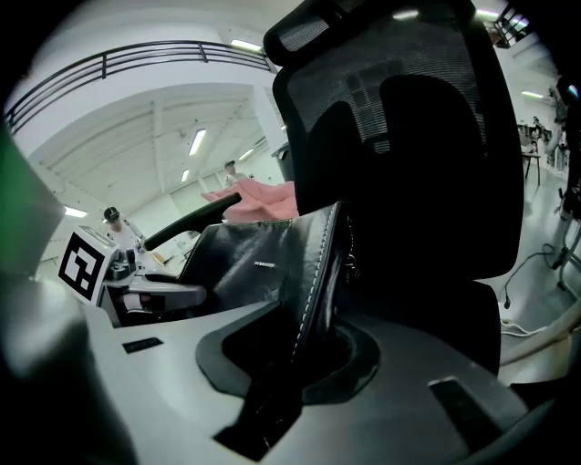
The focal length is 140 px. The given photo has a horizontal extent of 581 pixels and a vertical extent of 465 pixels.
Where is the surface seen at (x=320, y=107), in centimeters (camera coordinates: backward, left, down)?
(-24.4, -6.7, -28.3)

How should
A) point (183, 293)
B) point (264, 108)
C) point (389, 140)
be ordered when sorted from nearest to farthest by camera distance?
1. point (183, 293)
2. point (389, 140)
3. point (264, 108)

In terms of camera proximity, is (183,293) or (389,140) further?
(389,140)

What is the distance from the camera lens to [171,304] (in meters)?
0.117

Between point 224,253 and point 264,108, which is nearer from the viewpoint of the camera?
point 224,253

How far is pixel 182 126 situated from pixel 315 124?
131.81 inches

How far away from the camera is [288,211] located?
3.765 feet

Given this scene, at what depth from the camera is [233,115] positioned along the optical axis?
8.339ft

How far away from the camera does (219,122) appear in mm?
2548

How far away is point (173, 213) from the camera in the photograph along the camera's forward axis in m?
4.616

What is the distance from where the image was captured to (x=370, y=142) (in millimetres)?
197

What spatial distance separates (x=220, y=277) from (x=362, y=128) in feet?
1.087

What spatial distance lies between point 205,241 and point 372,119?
1.093 ft

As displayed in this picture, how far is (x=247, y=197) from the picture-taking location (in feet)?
4.588

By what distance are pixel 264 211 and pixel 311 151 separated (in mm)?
695

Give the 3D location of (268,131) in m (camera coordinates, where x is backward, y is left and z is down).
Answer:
(-1.958, 0.360, -1.652)

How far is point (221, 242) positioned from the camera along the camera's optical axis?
0.181 meters
